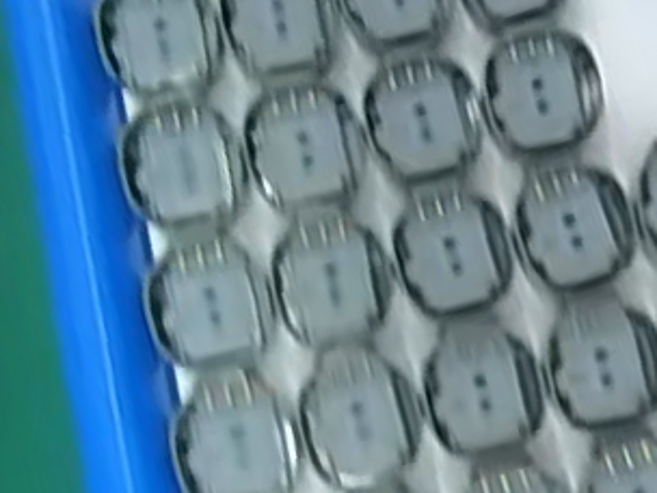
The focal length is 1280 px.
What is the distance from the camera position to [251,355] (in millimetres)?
267

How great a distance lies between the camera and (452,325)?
26.6 centimetres

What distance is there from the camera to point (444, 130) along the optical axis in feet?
0.893

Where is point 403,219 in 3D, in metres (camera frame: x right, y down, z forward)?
(0.016, -0.006, 0.268)

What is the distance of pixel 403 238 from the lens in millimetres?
269

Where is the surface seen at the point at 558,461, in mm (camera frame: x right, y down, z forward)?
(48, 44, 260)

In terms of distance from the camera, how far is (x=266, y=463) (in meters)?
0.264

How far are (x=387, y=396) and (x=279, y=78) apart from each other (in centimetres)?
7.2

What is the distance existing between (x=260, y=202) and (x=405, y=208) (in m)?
0.031

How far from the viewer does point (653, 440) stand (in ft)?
0.851

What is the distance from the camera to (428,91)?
0.272 m

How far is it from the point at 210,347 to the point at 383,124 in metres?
0.059

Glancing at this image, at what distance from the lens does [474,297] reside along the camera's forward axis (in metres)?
0.267

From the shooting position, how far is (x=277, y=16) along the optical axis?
277mm

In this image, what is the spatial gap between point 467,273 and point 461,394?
0.025m

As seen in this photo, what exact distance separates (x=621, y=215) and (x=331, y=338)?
6.6 cm

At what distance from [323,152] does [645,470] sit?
0.311 ft

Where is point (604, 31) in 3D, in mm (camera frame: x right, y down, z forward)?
(60, -47, 272)
